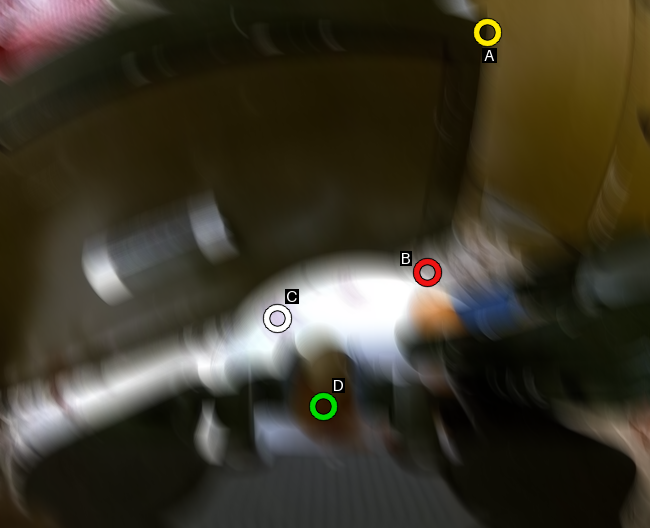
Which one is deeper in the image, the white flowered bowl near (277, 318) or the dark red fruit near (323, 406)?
The white flowered bowl.

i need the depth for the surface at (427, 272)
27.0 centimetres.

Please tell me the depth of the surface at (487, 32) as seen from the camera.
17.9 centimetres.

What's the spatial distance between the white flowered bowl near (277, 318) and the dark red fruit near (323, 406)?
8.7 centimetres.

